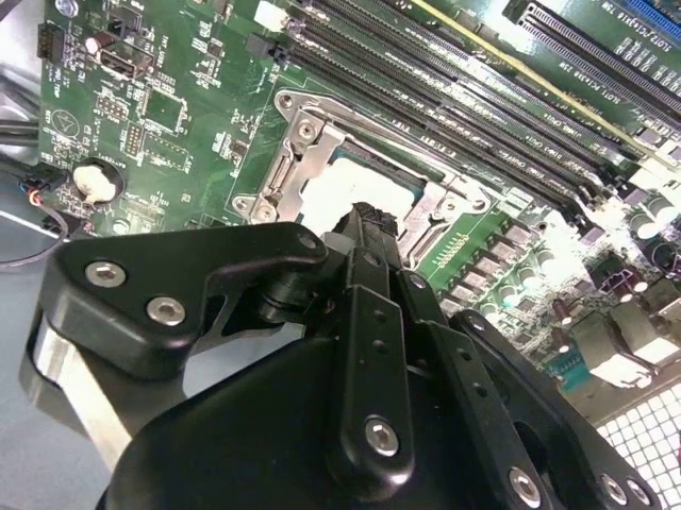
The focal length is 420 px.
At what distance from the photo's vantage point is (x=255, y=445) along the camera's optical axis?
0.197 feet

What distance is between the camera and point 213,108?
17.5 centimetres

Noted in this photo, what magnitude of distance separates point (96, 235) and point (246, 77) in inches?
4.95

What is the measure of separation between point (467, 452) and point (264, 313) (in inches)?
2.22

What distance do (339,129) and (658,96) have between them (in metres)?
0.113

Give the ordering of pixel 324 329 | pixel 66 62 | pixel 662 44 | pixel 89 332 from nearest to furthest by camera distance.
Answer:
pixel 89 332
pixel 324 329
pixel 662 44
pixel 66 62

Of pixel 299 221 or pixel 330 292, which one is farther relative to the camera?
pixel 299 221

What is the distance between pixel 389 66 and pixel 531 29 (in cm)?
4.8

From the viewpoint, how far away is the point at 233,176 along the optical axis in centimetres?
19.3

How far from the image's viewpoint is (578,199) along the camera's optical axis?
175mm

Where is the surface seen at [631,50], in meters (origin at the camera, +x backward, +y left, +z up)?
(-0.145, -0.102, 0.071)

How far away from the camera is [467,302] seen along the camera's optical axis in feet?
0.729

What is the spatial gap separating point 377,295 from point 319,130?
0.094 metres

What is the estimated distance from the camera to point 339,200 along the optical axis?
186 mm

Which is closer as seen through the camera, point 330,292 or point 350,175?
point 330,292

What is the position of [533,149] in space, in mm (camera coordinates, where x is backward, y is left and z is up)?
(-168, -78, 42)

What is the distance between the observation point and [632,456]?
0.196m

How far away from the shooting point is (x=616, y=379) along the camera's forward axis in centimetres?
20.4

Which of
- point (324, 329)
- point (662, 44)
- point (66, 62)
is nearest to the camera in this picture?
point (324, 329)

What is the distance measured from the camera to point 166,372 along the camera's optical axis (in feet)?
0.229

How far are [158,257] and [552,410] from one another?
3.55 inches

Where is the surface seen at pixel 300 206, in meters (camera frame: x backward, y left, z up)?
(-0.191, 0.017, 0.021)

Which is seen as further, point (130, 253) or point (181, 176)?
point (181, 176)
